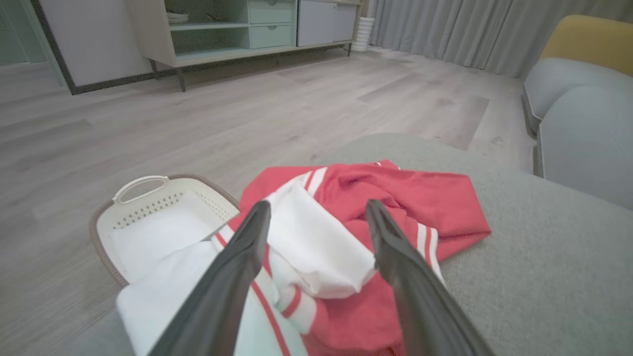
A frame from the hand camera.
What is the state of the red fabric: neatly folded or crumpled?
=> Crumpled.
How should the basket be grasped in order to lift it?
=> By its handle, keeping it level.
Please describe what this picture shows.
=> A gripper with two dark fingers is positioned over red and white clothing on a grey surface, with a light-coloured basket beside it and a cabinet standing on a wooden floor in the background.
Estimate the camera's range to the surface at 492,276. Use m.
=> The depth is 0.173 m.
